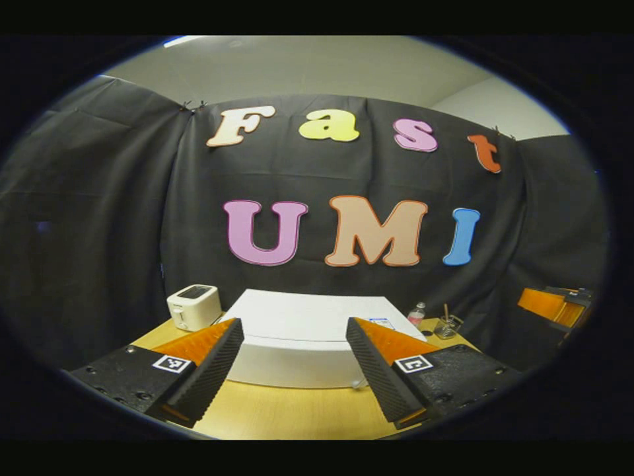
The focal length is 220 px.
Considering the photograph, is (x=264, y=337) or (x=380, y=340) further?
(x=264, y=337)

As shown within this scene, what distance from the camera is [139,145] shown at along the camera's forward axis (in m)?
0.51

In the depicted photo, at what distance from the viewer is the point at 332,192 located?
74.7 cm

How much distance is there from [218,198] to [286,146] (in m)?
0.36

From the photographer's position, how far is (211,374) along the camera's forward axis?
0.237 ft

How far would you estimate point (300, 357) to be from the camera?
12.34 inches

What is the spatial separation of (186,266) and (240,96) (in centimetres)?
94.3

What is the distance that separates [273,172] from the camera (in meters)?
0.75

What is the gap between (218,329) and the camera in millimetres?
116

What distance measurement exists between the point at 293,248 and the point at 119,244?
66.1 centimetres

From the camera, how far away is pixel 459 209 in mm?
738

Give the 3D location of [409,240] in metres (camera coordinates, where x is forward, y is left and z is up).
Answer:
(0.748, -0.355, -0.008)

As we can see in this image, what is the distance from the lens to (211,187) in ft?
2.50

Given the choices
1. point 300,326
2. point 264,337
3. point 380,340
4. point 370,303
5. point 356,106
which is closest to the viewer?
point 380,340

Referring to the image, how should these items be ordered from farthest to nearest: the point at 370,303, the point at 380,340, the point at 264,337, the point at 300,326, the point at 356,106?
the point at 356,106 → the point at 370,303 → the point at 300,326 → the point at 264,337 → the point at 380,340

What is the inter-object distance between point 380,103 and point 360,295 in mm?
906

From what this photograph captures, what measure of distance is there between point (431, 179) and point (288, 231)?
60.8 centimetres

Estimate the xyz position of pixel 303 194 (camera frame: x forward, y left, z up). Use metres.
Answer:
(0.747, 0.047, 0.179)

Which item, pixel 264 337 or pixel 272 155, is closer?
pixel 264 337

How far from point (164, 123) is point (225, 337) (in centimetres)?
101.1

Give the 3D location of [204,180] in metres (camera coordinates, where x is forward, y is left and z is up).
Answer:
(0.762, 0.466, 0.278)

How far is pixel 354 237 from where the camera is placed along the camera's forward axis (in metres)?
0.75

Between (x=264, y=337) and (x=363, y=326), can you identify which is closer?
(x=363, y=326)
